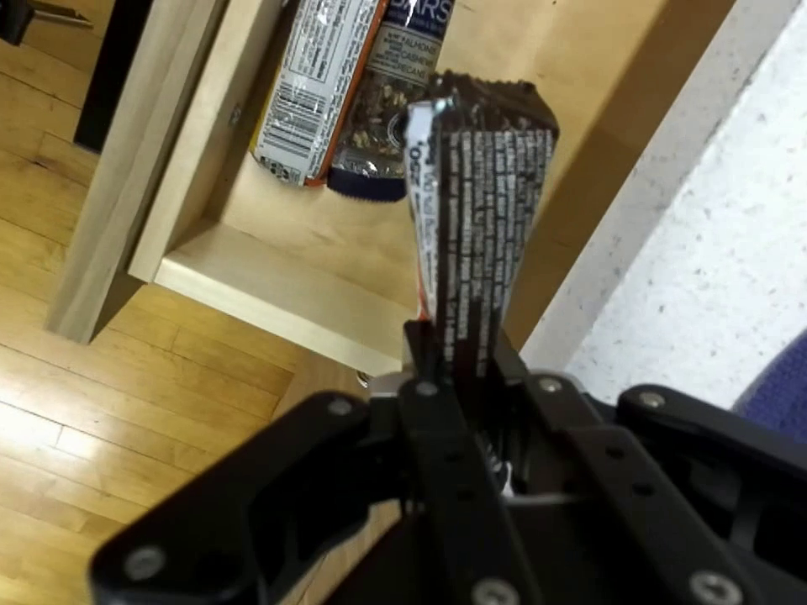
If you're looking at the barcode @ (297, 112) in the image and want to look at the brown-wrapped candy bar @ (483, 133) next, which way do you shift your gaze, right or left?
Answer:
Right.
From the camera's view, the barcode is on which side of the brown-wrapped candy bar: right or left?
Answer:
Left.
If they were matching objects, which would take up more pixels in this wrist-camera shot, the barcode or the brown-wrapped candy bar?
Answer:
The brown-wrapped candy bar.
Is the claim 'the barcode is nearer the camera than the brown-wrapped candy bar' false?
Answer:
Yes.
